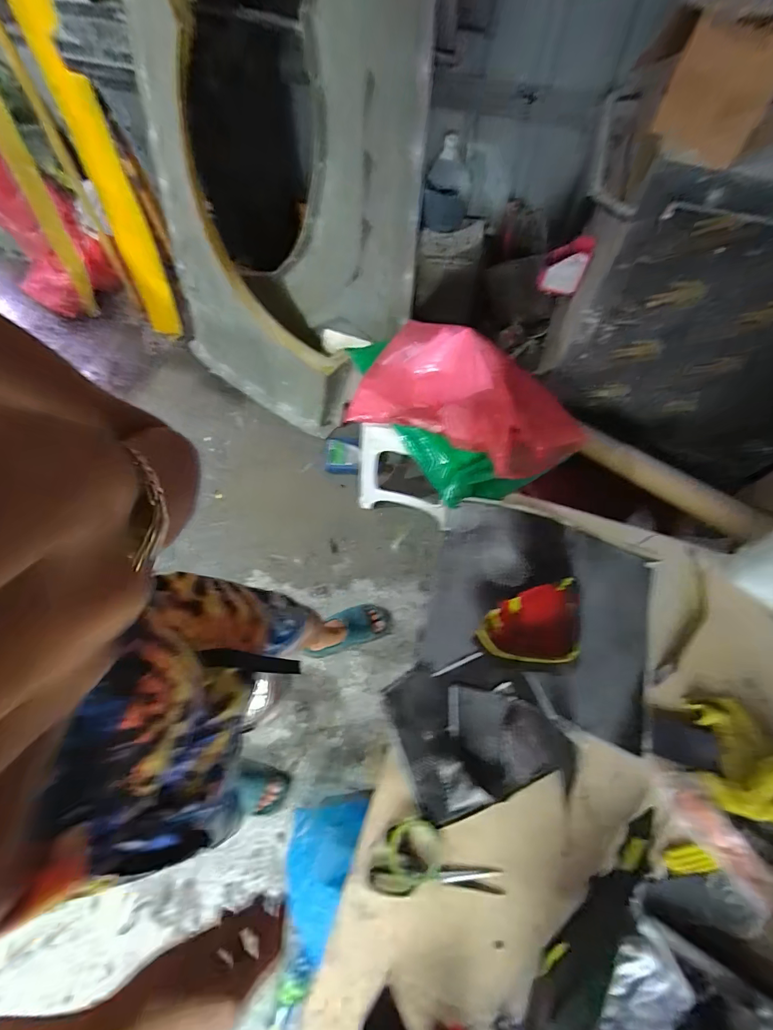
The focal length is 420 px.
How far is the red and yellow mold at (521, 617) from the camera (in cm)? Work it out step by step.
Edge pixels: (475, 633), (579, 633)
Actual span ≈ 21.9 cm
Span in the image = 579 − 475 = 104 px
Distance = focal length × actual span ÷ span in the image = 420 × 21.9 ÷ 104 = 88.4 cm
